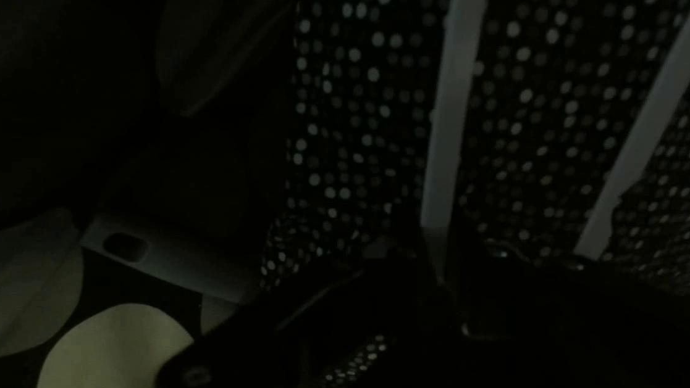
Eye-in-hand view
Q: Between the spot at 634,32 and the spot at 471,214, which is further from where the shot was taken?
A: spot at 471,214
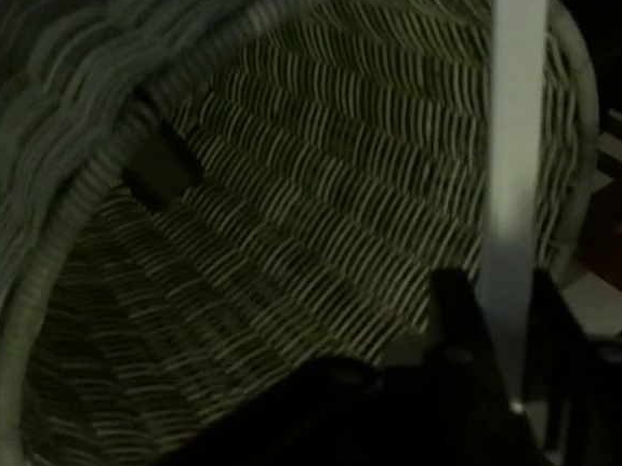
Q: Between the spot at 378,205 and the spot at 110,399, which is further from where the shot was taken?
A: spot at 378,205
